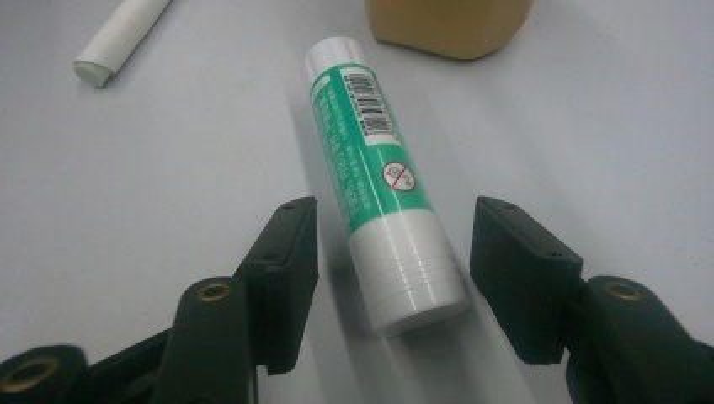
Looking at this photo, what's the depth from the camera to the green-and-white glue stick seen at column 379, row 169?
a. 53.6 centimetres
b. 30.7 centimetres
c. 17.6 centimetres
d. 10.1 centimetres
d
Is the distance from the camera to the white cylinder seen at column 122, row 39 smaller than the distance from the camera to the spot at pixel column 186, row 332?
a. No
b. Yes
a
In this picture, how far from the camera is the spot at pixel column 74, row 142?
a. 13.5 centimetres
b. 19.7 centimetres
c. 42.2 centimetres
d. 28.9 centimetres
a
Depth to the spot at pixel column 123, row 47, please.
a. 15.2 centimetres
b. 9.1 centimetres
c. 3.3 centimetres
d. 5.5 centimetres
a
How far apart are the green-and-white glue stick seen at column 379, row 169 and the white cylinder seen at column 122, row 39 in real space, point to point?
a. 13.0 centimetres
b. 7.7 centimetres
a
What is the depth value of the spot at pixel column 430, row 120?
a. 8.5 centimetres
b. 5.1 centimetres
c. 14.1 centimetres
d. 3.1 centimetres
c
